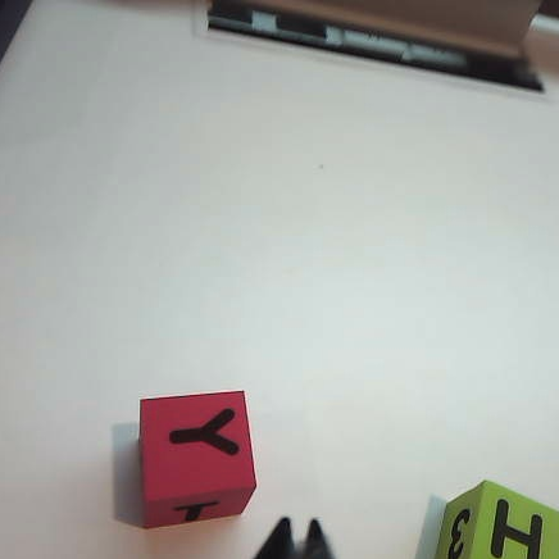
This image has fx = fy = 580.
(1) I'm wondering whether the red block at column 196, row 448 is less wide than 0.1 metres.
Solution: yes
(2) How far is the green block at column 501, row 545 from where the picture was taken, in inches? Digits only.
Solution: 11.7
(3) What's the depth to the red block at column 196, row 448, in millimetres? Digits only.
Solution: 275
